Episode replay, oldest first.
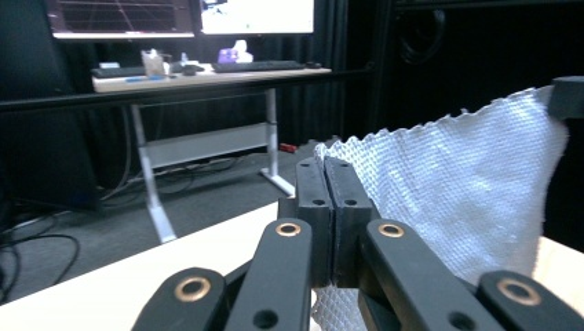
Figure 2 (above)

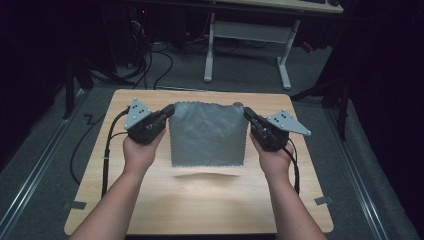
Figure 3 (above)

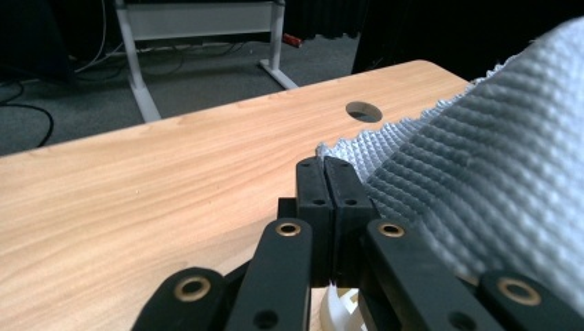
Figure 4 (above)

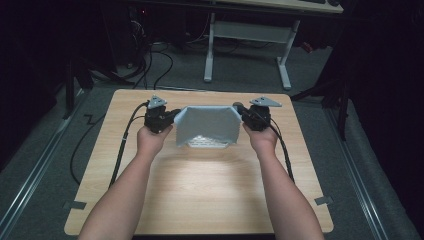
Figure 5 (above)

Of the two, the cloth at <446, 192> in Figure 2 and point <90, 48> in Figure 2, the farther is point <90, 48> in Figure 2.
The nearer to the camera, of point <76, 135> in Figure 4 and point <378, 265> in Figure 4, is point <378, 265> in Figure 4.
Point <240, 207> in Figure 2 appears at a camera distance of 162 cm.
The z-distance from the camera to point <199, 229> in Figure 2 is 144 cm.
